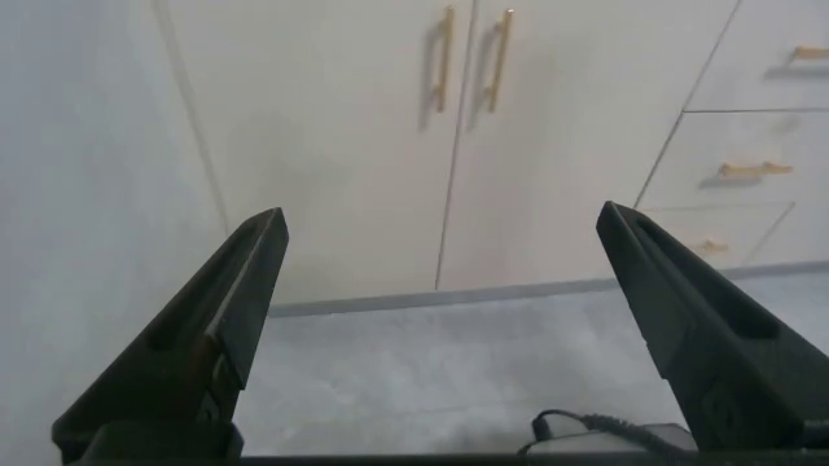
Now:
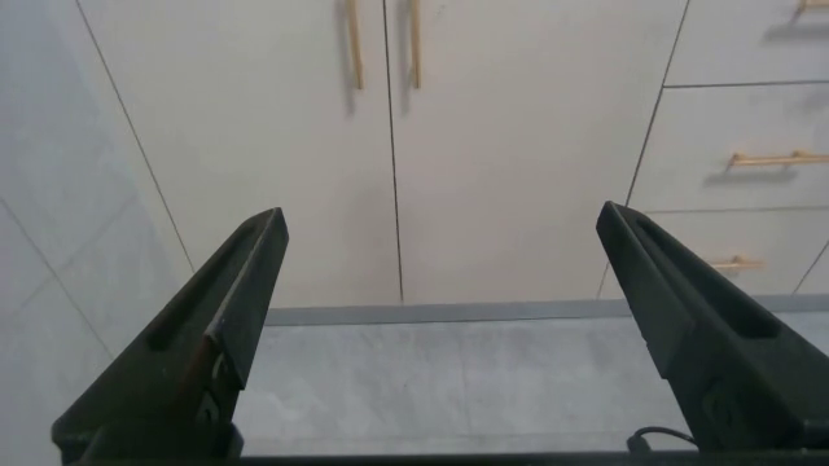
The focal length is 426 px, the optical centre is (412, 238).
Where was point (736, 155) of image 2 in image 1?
[725, 165]
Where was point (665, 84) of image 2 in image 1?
[685, 109]
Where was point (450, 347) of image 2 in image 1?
[472, 325]
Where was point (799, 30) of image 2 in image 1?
[790, 71]
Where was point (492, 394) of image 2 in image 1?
[516, 364]
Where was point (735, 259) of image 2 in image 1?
[707, 244]
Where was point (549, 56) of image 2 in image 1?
[603, 84]
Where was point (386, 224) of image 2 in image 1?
[435, 223]
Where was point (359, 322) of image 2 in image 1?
[387, 306]
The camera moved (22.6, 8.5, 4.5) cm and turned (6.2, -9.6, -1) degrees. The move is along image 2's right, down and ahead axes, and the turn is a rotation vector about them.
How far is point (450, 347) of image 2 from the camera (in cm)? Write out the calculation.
Same point in image 1: (472, 325)
Lens distortion: small
Corrected for the turn = (472, 325) rotated by (-6.2, 9.6, 1) degrees = (548, 381)
Shift in x = 548 - 450 = 98 px
Pixels from centre = 548 - 412 = 136 px
Depth = (focal length * move right - pixels from centre * move ahead) / shift = (426 * 22.6 - 136 * 4.5) / 98 = (9627.6 - 612) / 98 = 9015.6 / 98 = 92.0 cm
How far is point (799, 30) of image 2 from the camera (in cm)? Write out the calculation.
Same point in image 1: (790, 71)
Lens distortion: small
Corrected for the turn = (790, 71) rotated by (-6.2, 9.6, 1) degrees = (925, 105)
Shift in x = 925 - 799 = 126 px
Pixels from centre = 925 - 412 = 513 px
Depth = (focal length * move right - pixels from centre * move ahead) / shift = (426 * 22.6 - 513 * 4.5) / 126 = (9627.6 - 2308.5) / 126 = 7319.1 / 126 = 58.1 cm
